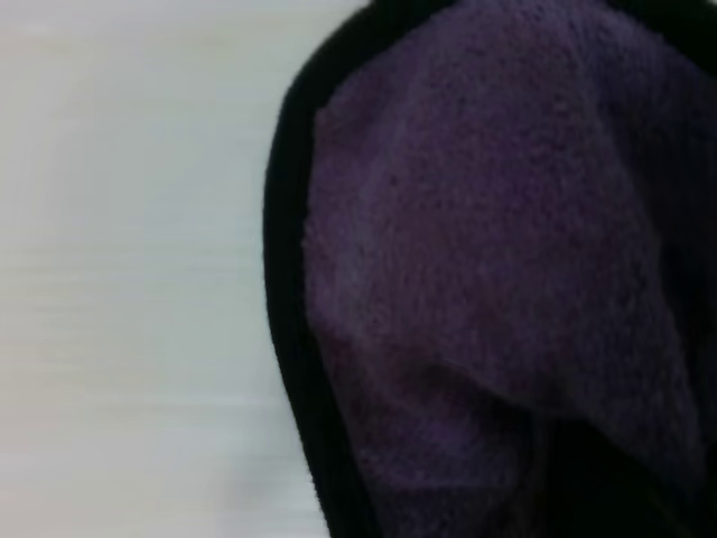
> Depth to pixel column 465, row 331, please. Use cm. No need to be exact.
12 centimeters
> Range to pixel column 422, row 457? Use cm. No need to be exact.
12 centimeters
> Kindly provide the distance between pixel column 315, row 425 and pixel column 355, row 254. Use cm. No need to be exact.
3 centimeters
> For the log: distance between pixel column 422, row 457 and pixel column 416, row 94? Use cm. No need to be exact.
7 centimeters
